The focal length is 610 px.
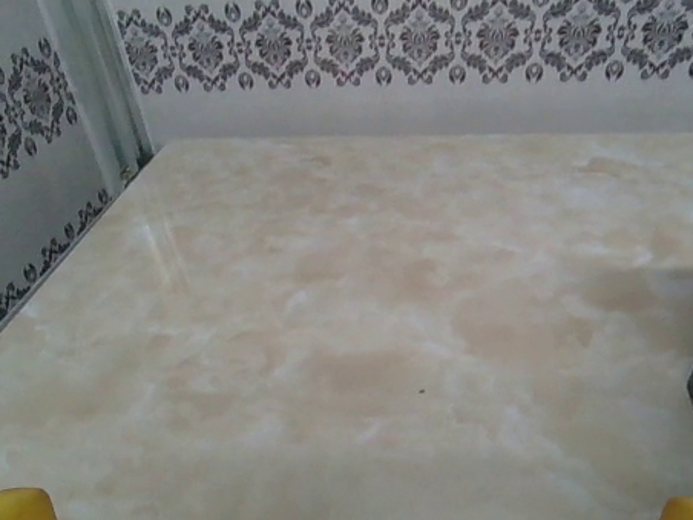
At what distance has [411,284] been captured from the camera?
0.350 m

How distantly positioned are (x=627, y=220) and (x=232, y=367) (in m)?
0.260

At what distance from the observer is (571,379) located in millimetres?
281

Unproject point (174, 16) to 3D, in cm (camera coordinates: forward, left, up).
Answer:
(51.1, 14.2, 20.0)

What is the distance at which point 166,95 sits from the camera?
0.552 meters

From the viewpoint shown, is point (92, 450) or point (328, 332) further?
point (328, 332)

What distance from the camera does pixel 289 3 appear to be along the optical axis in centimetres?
48.9

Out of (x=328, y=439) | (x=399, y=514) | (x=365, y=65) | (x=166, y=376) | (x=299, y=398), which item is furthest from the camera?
(x=365, y=65)

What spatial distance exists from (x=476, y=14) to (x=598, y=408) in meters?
0.324

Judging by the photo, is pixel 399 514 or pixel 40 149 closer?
pixel 399 514

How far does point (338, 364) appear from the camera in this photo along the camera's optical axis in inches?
11.96

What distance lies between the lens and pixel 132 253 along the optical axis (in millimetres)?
406

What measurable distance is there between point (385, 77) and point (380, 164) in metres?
0.084

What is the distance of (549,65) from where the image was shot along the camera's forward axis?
47.8 cm

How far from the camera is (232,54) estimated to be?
0.520 metres

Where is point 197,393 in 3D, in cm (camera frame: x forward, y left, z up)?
(29.7, 7.4, -6.7)

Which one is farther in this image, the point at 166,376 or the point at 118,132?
the point at 118,132

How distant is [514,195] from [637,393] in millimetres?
183

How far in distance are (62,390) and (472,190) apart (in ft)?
0.950

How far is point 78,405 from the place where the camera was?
0.298 meters

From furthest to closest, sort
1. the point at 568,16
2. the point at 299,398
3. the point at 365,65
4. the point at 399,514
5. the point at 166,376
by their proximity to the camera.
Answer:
the point at 365,65
the point at 568,16
the point at 166,376
the point at 299,398
the point at 399,514

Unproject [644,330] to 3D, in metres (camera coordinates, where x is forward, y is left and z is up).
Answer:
(0.302, -0.151, -0.036)

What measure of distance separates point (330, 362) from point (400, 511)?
9.1cm
